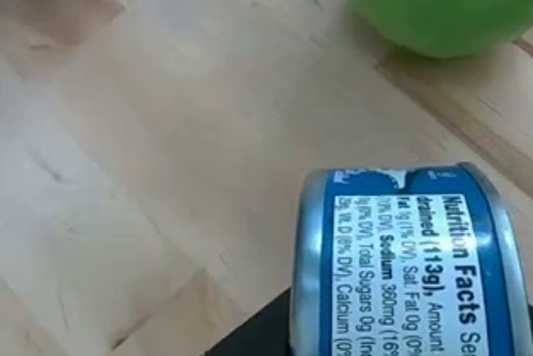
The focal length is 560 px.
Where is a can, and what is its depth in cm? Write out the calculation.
Pixel: (409, 305)
Opposite edges: (292, 346), (532, 346)
Apparent size = 532 − 292 = 240 px
Actual size ≈ 3.3 cm
Distance = focal length × actual size ÷ apparent size = 560 × 3.3 ÷ 240 = 7.7 cm
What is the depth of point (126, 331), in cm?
15.9
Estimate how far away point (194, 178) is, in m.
0.176
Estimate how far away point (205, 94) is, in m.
0.187
